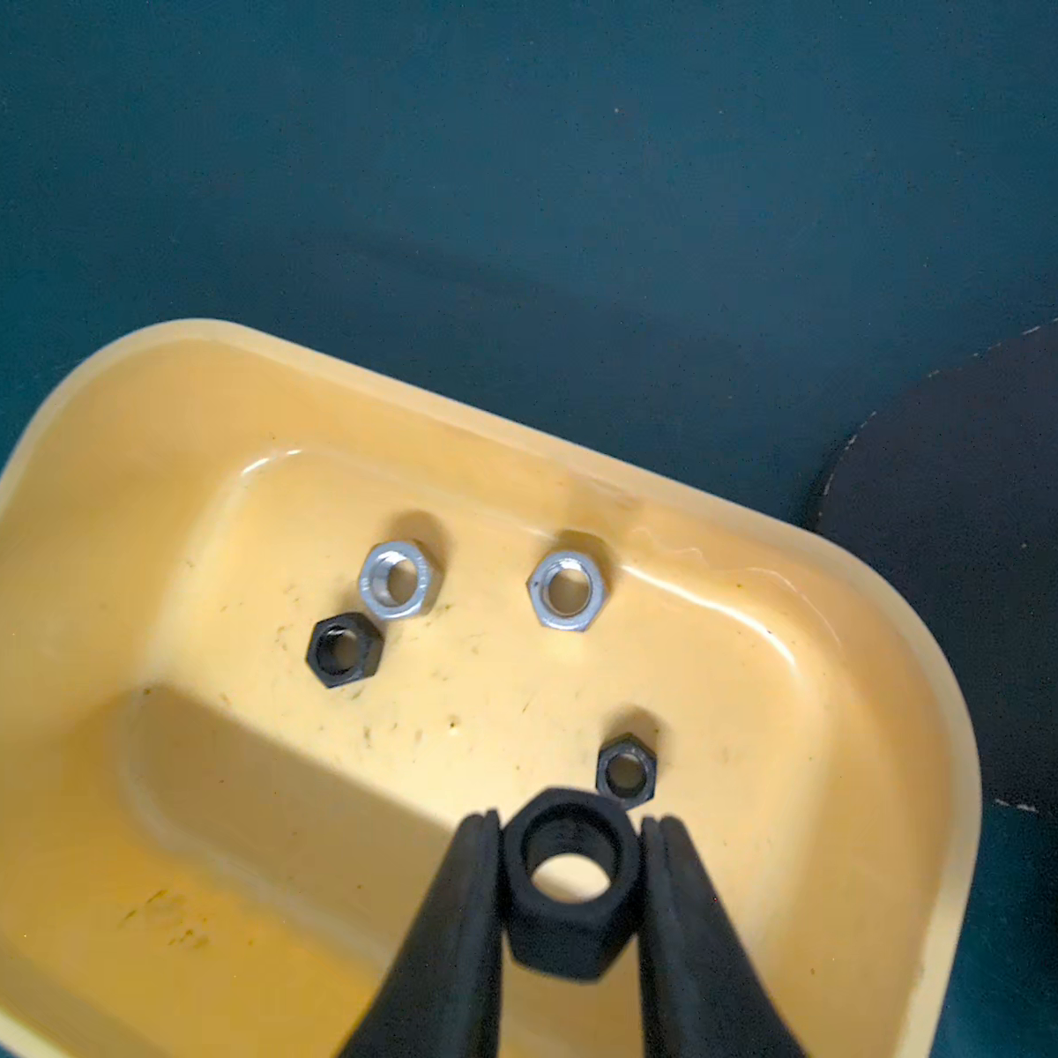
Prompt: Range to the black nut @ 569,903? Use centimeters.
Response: 7.8cm

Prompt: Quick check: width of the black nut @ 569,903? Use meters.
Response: 0.017m

